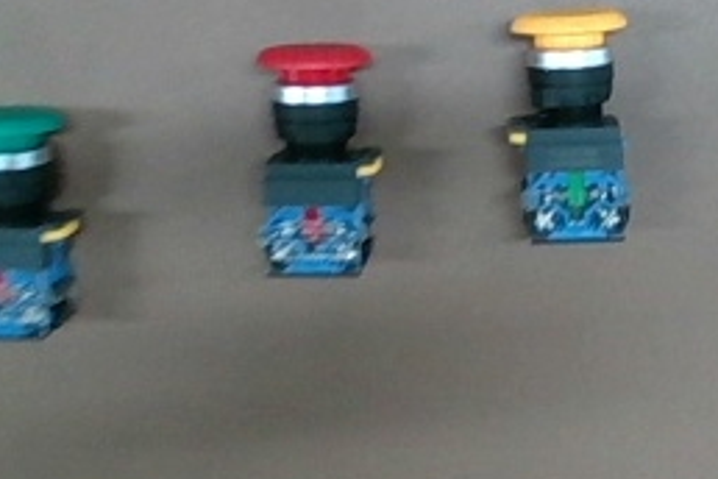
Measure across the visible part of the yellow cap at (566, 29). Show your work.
Actual size ≈ 3.8 cm
Edge pixels: (510, 29), (621, 29)
Size in the image = 621 − 510 = 111 px
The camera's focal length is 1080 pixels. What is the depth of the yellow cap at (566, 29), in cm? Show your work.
Depth = focal length × actual size ÷ size in the image = 1080 × 3.8 ÷ 111 = 37.0 cm
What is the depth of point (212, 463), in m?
0.402
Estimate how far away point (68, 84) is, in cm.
38.7
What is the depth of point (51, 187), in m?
0.386
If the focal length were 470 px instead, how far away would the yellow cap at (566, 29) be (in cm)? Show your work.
Depth = focal length × actual size ÷ size in the image = 470 × 3.8 ÷ 111 = 16.1 cm
